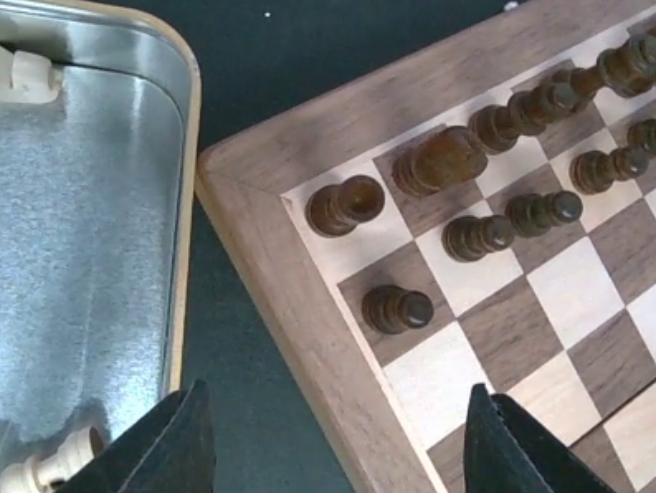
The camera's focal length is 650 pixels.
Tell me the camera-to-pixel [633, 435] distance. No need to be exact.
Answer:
about 23 cm
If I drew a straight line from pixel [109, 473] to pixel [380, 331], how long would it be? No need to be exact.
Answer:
about 14 cm
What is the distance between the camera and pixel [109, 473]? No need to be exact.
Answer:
about 7 cm
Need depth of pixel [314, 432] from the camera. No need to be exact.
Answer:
about 22 cm
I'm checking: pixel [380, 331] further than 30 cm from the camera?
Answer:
no
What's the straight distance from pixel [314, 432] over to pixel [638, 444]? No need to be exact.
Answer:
about 11 cm
